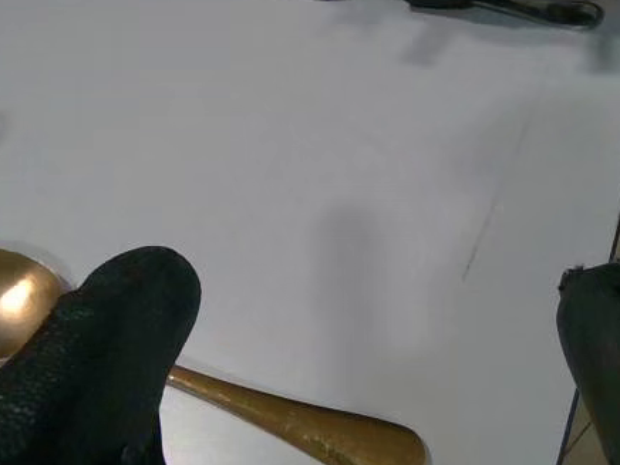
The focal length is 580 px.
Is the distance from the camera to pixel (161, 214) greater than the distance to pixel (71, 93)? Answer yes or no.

no

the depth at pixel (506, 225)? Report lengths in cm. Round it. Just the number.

20

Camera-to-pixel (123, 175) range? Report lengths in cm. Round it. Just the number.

25

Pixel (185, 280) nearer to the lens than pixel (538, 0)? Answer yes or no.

yes

